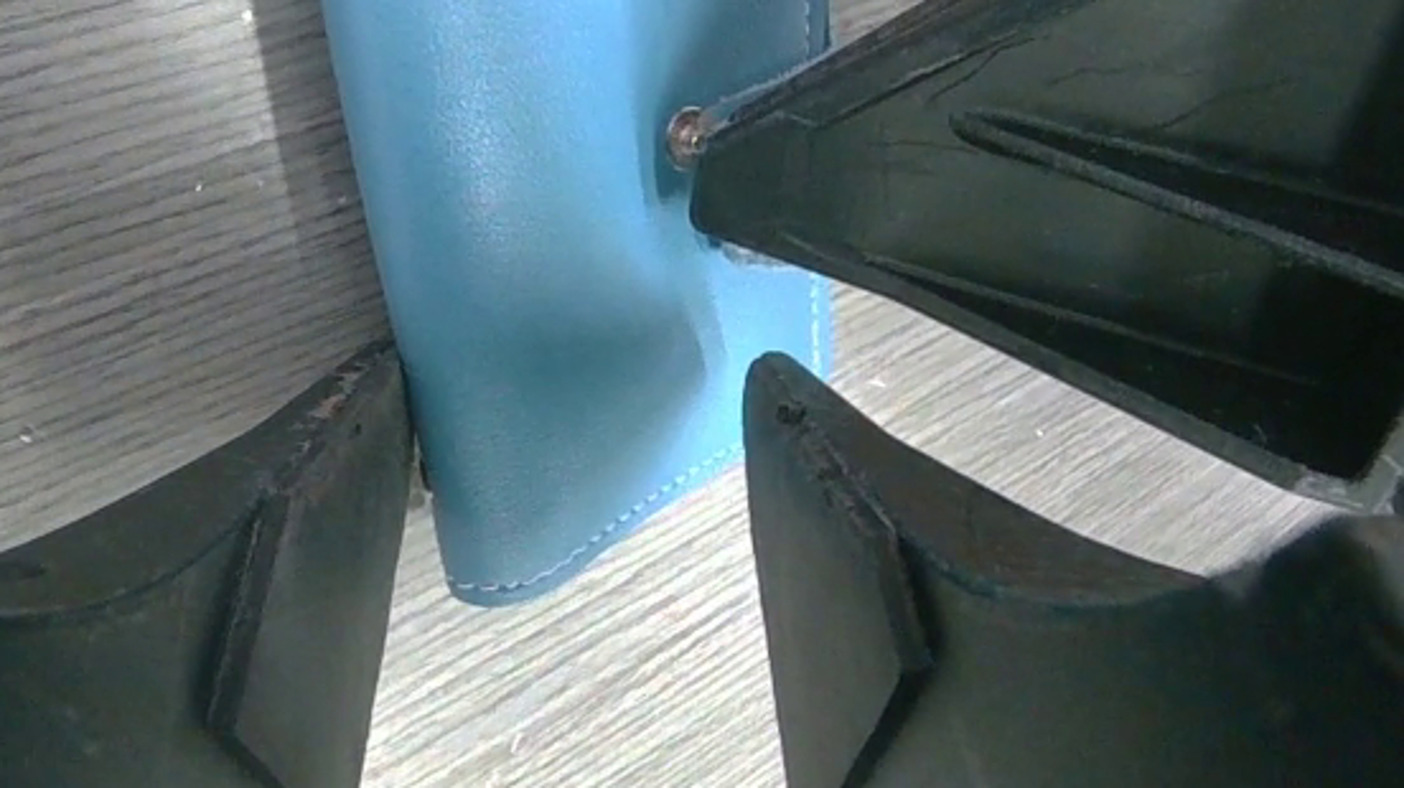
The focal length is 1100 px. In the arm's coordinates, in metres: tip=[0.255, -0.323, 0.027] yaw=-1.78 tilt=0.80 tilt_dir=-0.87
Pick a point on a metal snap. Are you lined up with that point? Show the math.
Metal snap: at (685, 133)
Going straight down, the gripper lands at: (571, 377)
Error right in the image: about 0.014 m
Error up in the image: about 0.033 m
Image right, in the arm's axes = (cos(yaw), sin(yaw)) = (cos(-1.78), sin(-1.78)) = (-0.208, -0.978)
Image up, in the arm's axes = (-sin(yaw), cos(yaw)) = (0.978, -0.208)
Move = error right * image right + error up * image up = 0.014 * (-0.208, -0.978) + 0.033 * (0.978, -0.208) = (0.029, -0.021) m
Goal = tip + move = (0.255, -0.323) + (0.029, -0.021) = (0.284, -0.344) m
Distance to move = sqrt(0.029^2 + (-0.021)^2) = 0.036 m
Lined up (within 0.02 m)? 0.036 >= 0.02, so no
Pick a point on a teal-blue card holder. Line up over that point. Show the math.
Teal-blue card holder: at (555, 62)
Going straight down, the gripper lands at: (571, 377)
Error right in the image: about -0.005 m
Error up in the image: about 0.043 m
Image right, in the arm's axes = (cos(yaw), sin(yaw)) = (cos(-1.78), sin(-1.78)) = (-0.208, -0.978)
Image up, in the arm's axes = (-sin(yaw), cos(yaw)) = (0.978, -0.208)
Move = error right * image right + error up * image up = -0.005 * (-0.208, -0.978) + 0.043 * (0.978, -0.208) = (0.043, -0.004) m
Goal = tip + move = (0.255, -0.323) + (0.043, -0.004) = (0.298, -0.327) m
Distance to move = sqrt(0.043^2 + (-0.004)^2) = 0.043 m
Lined up before the move (within 0.02 m)? 0.043 >= 0.02, so no
